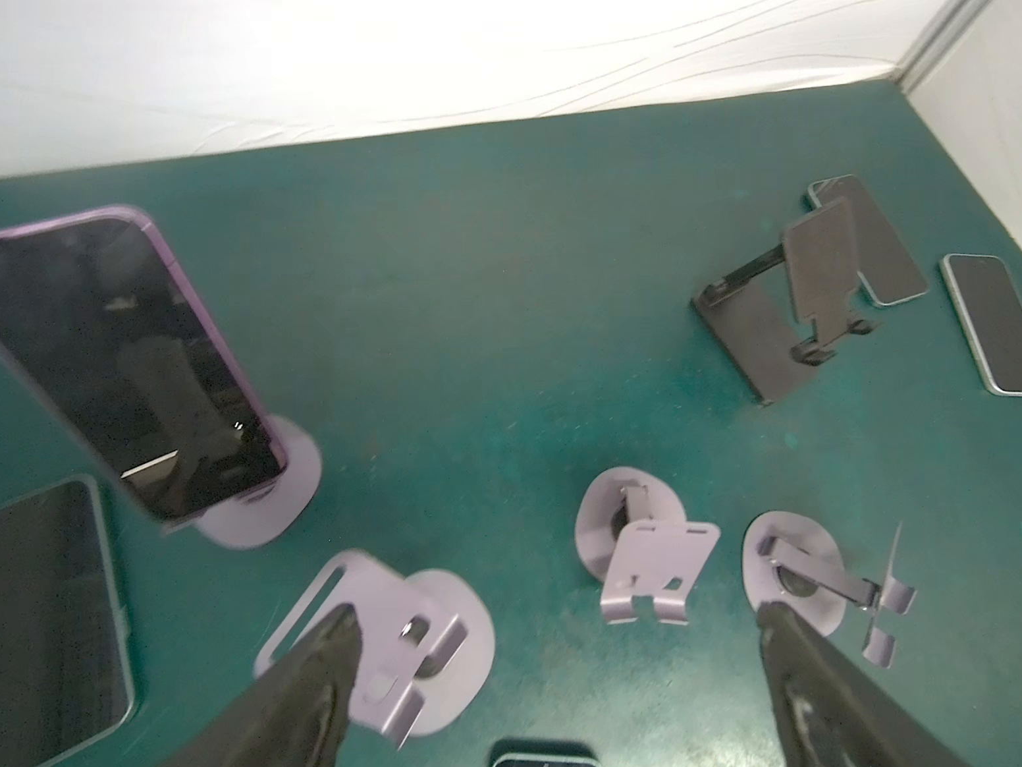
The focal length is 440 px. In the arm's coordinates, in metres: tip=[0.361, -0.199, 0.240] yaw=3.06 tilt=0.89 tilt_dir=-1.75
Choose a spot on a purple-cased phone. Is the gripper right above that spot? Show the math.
Purple-cased phone: at (155, 350)
Where the gripper would land: (513, 606)
Error right in the picture ≈ -0.178 m
Error up in the picture ≈ 0.108 m
Picture right, in the arm's axes = (cos(yaw), sin(yaw)) = (cos(3.06), sin(3.06)) = (-0.997, 0.082)
Picture up, in the arm's axes = (-sin(yaw), cos(yaw)) = (-0.082, -0.997)
Move = error right × picture right + error up × picture up = -0.178 × (-0.997, 0.082) + 0.108 × (-0.082, -0.997) = (0.169, -0.122) m
Goal = tip + move = (0.361, -0.199) + (0.169, -0.122) = (0.530, -0.321) m
Distance to move = √(0.169² + (-0.122)²) = 0.208 m
Lined up (within 0.02 m)? 0.208 ≥ 0.02, so no
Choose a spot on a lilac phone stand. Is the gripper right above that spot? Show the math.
Lilac phone stand: at (243, 522)
Where the gripper would land: (513, 606)
Error right in the picture ≈ -0.185 m
Error up in the picture ≈ 0.050 m
Picture right, in the arm's axes = (cos(yaw), sin(yaw)) = (cos(3.06), sin(3.06)) = (-0.997, 0.082)
Picture up, in the arm's axes = (-sin(yaw), cos(yaw)) = (-0.082, -0.997)
Move = error right × picture right + error up × picture up = -0.185 × (-0.997, 0.082) + 0.050 × (-0.082, -0.997) = (0.180, -0.065) m
Goal = tip + move = (0.361, -0.199) + (0.180, -0.065) = (0.541, -0.264) m
Distance to move = √(0.180² + (-0.065)²) = 0.191 m
Lined up (within 0.02 m)? 0.191 ≥ 0.02, so no
